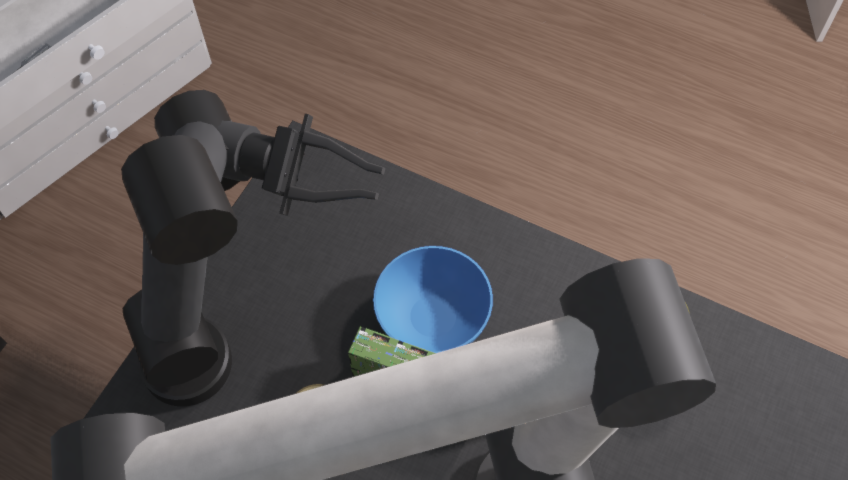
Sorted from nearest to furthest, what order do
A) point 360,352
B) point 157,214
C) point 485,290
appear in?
point 157,214 → point 360,352 → point 485,290

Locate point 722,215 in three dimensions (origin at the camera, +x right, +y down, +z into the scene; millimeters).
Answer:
(672, -55, 2270)

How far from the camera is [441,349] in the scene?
141.1 cm

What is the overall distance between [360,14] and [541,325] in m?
1.792

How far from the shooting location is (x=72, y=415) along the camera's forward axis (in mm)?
2058

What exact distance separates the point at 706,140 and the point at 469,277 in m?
1.136

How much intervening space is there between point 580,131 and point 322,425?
1.606 metres

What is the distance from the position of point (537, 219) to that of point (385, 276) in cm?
90.3

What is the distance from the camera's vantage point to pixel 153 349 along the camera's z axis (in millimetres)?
1272

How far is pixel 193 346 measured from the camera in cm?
127.4

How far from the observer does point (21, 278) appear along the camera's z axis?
221.1 cm

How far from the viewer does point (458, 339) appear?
142.3cm

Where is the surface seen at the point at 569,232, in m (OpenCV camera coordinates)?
(0.325, -0.017, 2.253)

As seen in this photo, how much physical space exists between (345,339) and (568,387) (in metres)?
0.603

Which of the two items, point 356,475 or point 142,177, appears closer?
point 142,177

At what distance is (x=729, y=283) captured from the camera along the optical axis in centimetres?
218.8

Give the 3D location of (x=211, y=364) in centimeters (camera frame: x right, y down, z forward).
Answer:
(-28.1, 16.5, 133.5)

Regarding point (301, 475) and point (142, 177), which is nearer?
point (301, 475)

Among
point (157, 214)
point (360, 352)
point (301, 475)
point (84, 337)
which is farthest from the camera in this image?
point (84, 337)

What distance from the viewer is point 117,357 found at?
211.9 centimetres

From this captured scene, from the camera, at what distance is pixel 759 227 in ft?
7.396

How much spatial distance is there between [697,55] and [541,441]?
1677mm

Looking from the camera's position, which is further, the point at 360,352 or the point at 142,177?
the point at 360,352
